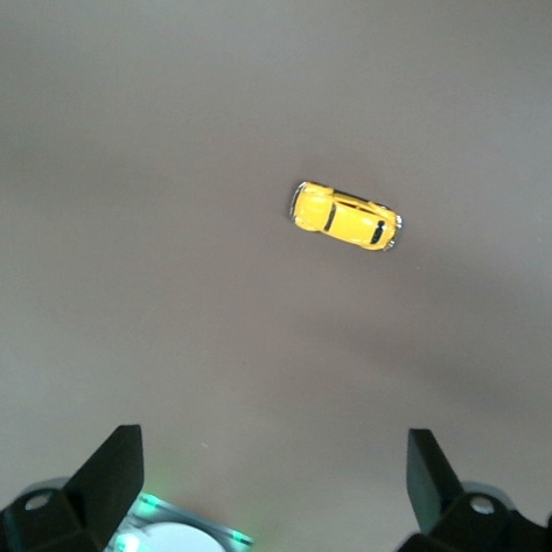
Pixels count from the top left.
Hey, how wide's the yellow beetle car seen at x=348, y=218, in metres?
0.044 metres
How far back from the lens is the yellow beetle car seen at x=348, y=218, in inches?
17.4 inches
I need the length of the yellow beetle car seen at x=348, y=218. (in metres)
0.112 metres
